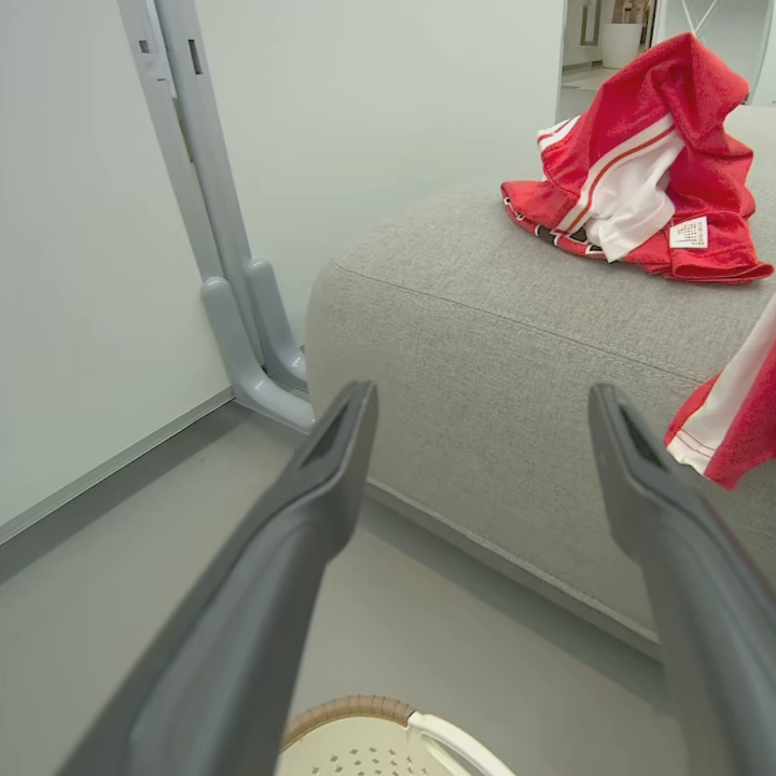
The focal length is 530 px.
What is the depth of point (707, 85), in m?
0.337
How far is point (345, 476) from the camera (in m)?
0.087
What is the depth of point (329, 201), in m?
0.788
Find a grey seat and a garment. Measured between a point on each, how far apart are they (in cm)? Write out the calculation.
Grey seat: pixel (483, 321), depth ≈ 39.8 cm
Garment: pixel (641, 201), depth ≈ 37.2 cm
Gap across the image ≈ 13.8 cm
Depth gap = 39.8 - 37.2 = 2.6 cm
Straight-line distance = sqrt(gap across the image^2 + depth gap^2) = sqrt(13.8^2 + 2.6^2) = 14.0 cm
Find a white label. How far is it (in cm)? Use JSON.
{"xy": [684, 233], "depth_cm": 37.2}
